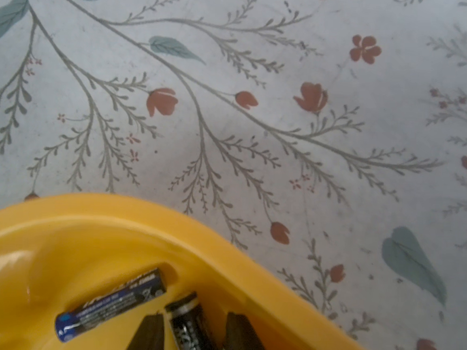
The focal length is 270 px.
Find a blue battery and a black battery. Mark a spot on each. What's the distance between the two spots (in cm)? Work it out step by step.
Blue battery: at (111, 304), depth ≈ 10.7 cm
Black battery: at (191, 343), depth ≈ 10.1 cm
Offset across the image ≈ 3.3 cm
Depth offset = 10.7 - 10.1 = 0.6 cm
Total distance = √(offset across the image² + depth offset²) = √(3.3² + 0.6²) = 3.4 cm
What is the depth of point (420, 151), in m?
0.130
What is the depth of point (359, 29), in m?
0.147
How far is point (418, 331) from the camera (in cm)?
11.1
